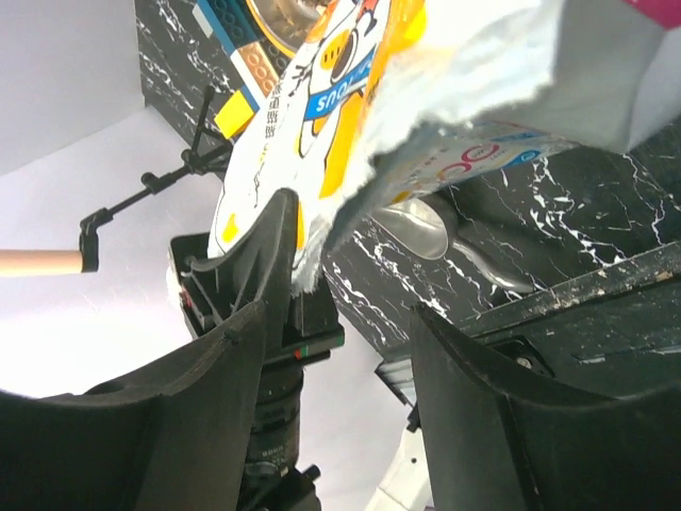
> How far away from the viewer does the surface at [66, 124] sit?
Its depth is about 76.4 cm.
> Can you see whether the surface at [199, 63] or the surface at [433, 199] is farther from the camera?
The surface at [199, 63], I'd say.
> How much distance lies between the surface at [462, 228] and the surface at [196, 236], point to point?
The distance is about 30.2 cm.
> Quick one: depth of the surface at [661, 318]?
38.6 cm or so.
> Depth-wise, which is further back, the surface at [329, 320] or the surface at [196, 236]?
Looks like the surface at [196, 236].
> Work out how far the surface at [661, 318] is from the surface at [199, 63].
Straight line: 67.8 cm.
